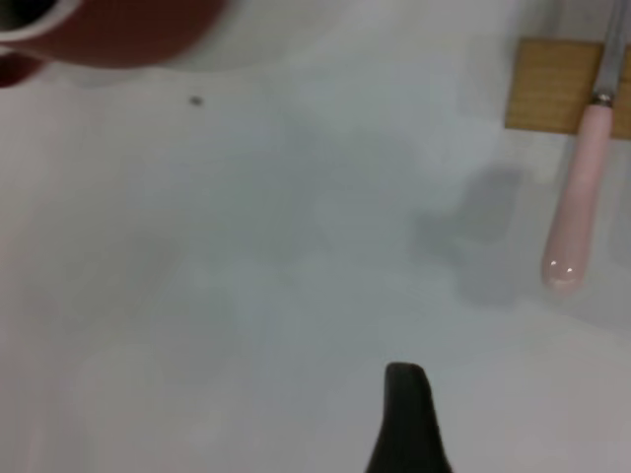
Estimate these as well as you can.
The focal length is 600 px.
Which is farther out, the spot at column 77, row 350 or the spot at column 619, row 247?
the spot at column 77, row 350

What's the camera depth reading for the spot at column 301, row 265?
27.4 cm

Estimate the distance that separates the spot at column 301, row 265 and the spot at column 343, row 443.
8.9 cm

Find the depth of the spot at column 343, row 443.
28.8 cm

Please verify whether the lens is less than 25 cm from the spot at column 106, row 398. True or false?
false

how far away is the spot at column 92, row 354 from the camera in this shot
31.8 cm

